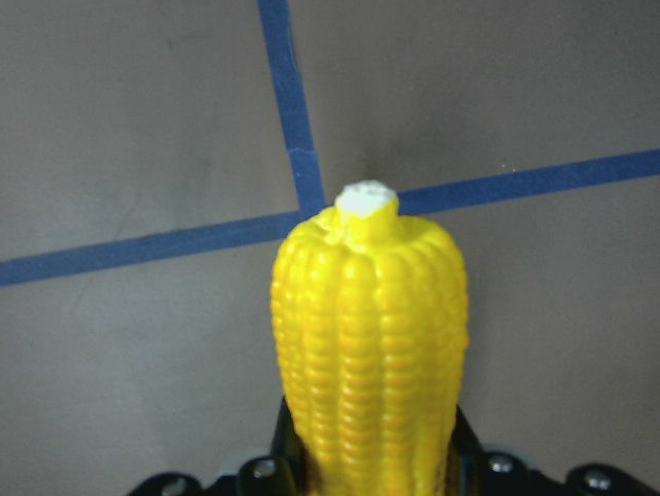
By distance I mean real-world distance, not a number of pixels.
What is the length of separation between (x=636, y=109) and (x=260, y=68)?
137 mm

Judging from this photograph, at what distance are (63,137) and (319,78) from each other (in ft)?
0.305

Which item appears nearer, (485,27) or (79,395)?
(485,27)

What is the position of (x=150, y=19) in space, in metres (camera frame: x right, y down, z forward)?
(-0.060, -0.076, 0.161)

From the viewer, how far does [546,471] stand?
22.2 cm

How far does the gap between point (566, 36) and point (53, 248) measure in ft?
0.661

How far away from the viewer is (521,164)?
7.12 inches

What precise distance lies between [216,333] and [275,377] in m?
0.031

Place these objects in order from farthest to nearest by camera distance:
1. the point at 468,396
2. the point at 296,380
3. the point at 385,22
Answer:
the point at 468,396
the point at 385,22
the point at 296,380

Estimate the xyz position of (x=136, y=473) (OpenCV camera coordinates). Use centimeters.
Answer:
(-8.6, 10.0, 21.3)

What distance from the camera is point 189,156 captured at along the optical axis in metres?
0.175

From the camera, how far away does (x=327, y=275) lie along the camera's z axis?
0.353 ft

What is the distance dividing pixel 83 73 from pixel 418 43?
4.54 inches

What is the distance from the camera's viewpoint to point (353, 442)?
0.392 feet

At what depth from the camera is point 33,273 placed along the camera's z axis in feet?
0.607

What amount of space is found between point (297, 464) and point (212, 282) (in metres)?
0.088

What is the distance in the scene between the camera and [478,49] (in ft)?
0.553

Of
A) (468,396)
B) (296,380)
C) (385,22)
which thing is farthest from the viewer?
(468,396)

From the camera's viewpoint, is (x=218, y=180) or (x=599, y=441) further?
(x=599, y=441)

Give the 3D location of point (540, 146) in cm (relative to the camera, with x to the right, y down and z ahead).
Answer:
(7.8, -3.8, 17.9)

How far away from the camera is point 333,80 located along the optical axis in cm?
17.0

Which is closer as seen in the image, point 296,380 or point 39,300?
point 296,380

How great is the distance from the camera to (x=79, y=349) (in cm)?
19.5
